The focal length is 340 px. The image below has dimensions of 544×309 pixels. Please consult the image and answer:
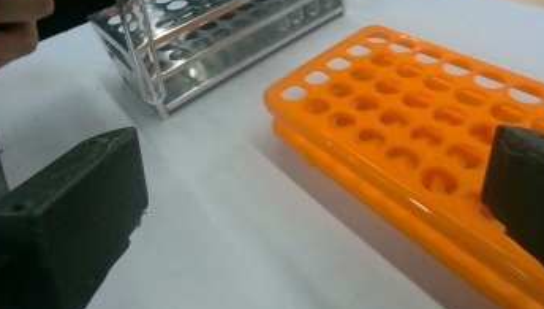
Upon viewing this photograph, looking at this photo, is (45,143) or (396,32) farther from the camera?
(45,143)

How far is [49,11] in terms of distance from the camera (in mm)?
231

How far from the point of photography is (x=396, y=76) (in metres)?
0.23

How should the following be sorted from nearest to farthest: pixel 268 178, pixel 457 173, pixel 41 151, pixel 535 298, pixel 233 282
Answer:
pixel 535 298 < pixel 457 173 < pixel 233 282 < pixel 268 178 < pixel 41 151

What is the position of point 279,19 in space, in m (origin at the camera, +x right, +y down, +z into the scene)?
(0.008, -0.139, 0.350)

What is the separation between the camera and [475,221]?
15.2cm

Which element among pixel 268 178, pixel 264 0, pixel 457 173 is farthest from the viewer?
pixel 264 0

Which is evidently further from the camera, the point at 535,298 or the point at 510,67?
the point at 510,67

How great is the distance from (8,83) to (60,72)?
0.206 ft

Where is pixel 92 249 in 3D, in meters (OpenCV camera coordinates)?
(-0.035, 0.018, 0.069)

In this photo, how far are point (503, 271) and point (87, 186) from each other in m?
0.16

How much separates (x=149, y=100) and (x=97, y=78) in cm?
12.2

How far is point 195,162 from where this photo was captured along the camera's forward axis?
276 mm

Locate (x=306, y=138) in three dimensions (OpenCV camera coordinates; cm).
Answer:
(2.3, -1.0, 22.3)

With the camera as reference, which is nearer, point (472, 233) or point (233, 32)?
point (472, 233)

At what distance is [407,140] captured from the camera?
190 mm

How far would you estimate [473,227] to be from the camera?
0.15 m

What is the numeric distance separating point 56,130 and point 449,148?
33.9cm

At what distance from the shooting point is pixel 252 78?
34.0cm

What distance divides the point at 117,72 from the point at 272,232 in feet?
0.83

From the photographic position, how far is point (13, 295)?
0.06 meters

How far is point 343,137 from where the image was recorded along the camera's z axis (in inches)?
7.89

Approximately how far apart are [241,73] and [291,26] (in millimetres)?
80
